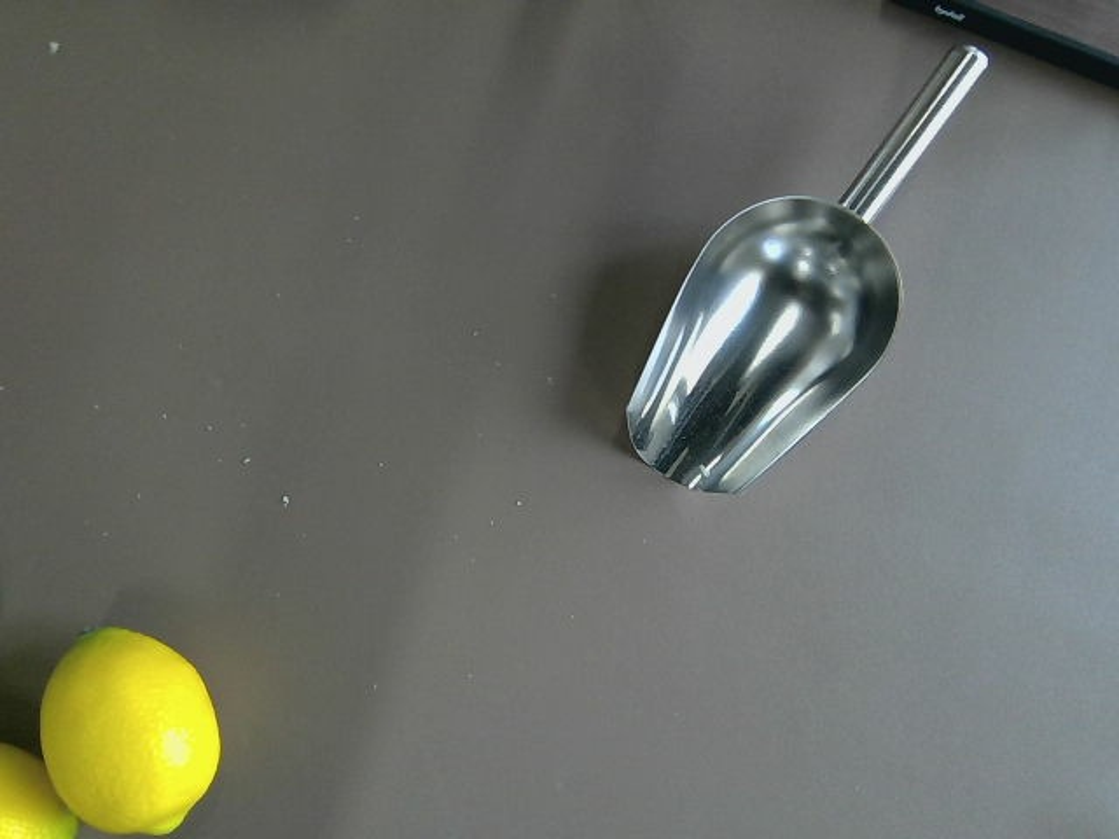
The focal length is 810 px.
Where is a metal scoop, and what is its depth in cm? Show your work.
Location: (782, 315)
Opposite edges: (733, 218), (899, 301)
Span in the image = sqrt((899 - 733)**2 + (301 - 218)**2) = 186 px
True span ~ 8.5 cm
Depth = focal length * true span / span in the image = 810 * 8.5 / 186 = 37.0 cm
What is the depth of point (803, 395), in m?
0.382
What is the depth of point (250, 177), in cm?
40.3
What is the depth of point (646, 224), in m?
0.412
